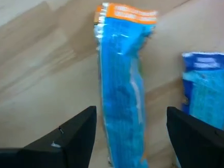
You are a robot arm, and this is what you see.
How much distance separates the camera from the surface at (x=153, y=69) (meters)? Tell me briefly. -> Roughly 0.118 metres from the viewpoint.
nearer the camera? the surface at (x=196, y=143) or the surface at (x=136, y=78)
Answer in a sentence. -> That would be the surface at (x=196, y=143).
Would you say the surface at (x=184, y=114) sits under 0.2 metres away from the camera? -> yes
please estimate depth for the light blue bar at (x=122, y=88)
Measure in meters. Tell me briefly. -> Depth: 0.099 metres.
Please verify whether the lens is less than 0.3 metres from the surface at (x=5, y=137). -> yes
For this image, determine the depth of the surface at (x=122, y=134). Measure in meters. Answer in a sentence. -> I'd say 0.112 metres.
